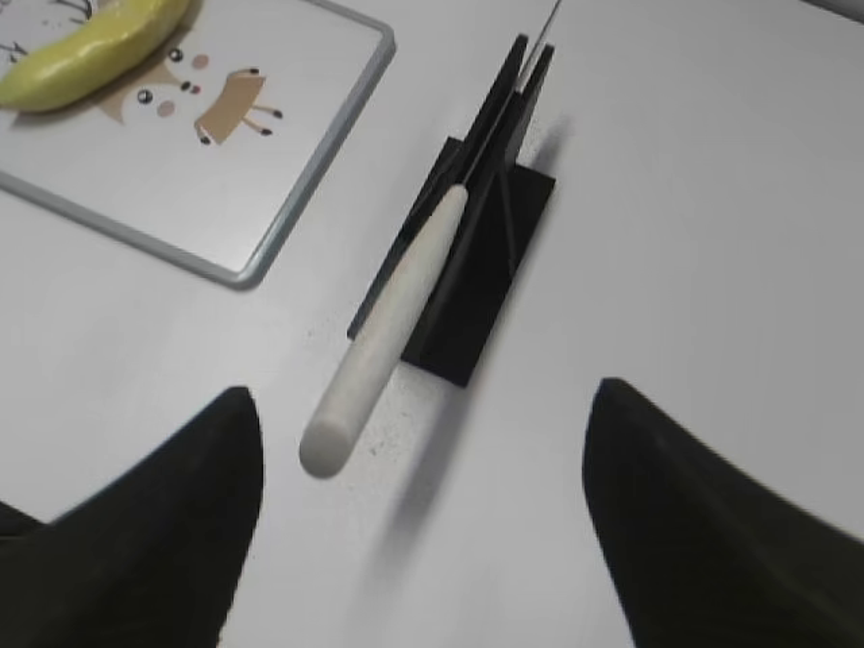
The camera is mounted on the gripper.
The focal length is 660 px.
Robot, how far are your fingertips from the knife at (393, 339)?
about 0.124 m
